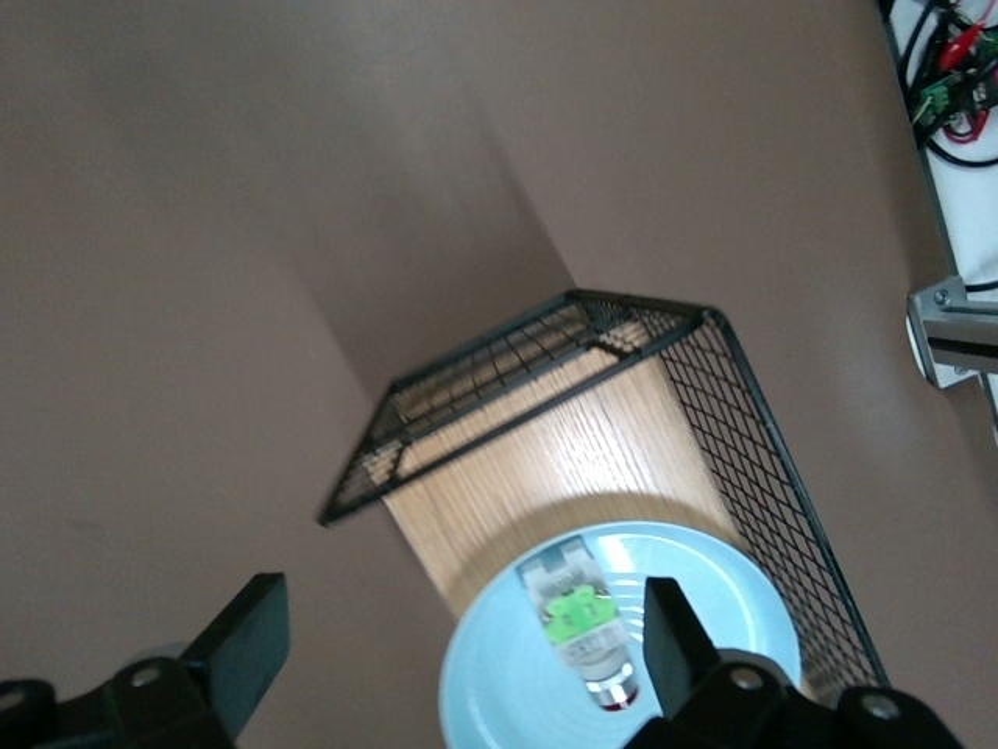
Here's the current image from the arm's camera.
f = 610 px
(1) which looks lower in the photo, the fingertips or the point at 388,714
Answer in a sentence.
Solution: The point at 388,714 is lower in the photo.
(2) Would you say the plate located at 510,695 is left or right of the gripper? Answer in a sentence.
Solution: From the hand's current position, the plate located at 510,695 is to the right.
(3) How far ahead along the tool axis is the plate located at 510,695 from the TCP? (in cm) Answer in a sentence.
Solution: The remaining forward travel before the fingers are even with the plate located at 510,695 is 14.7 cm.
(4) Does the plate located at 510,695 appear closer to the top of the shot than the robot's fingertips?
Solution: No.
